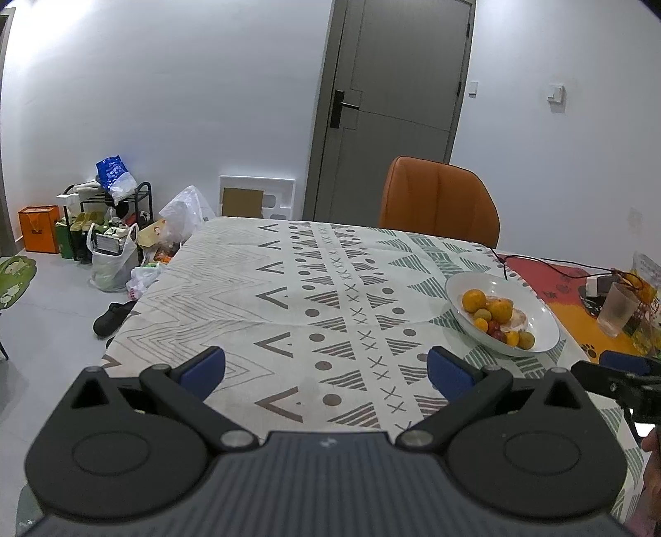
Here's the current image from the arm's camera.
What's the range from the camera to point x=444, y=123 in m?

About 1.69 m

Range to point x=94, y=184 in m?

About 1.45 m

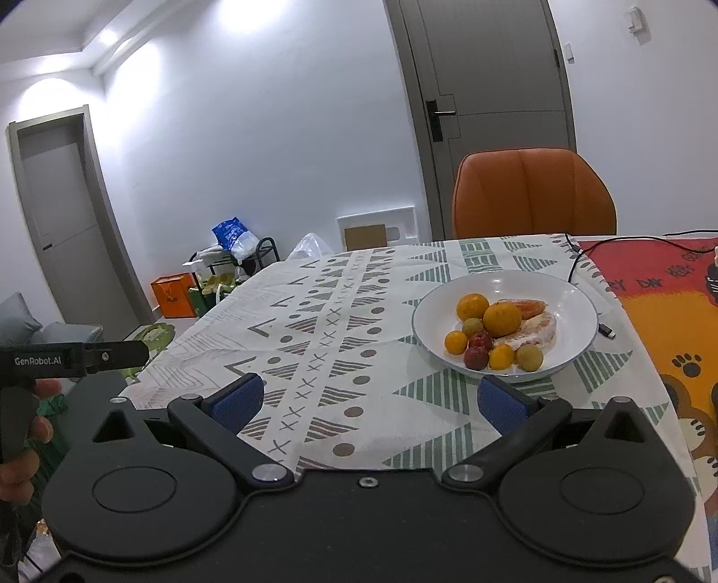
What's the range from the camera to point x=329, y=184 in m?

About 1.89 m

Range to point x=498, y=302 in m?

About 0.38 m

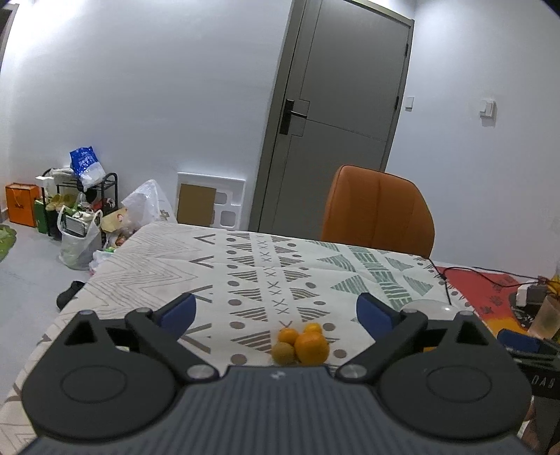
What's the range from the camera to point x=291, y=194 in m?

About 1.78 m

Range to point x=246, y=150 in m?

About 1.63 m

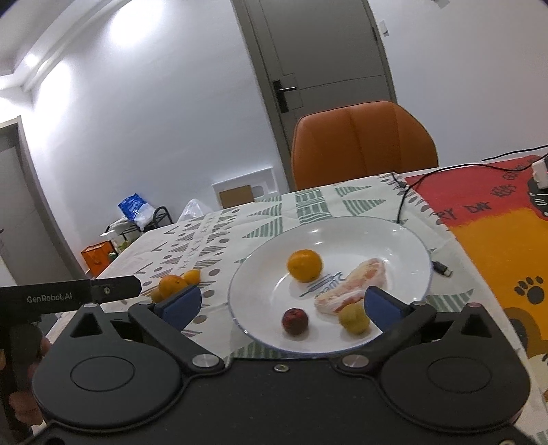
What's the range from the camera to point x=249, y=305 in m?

About 0.25 m

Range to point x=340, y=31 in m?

About 1.31 m

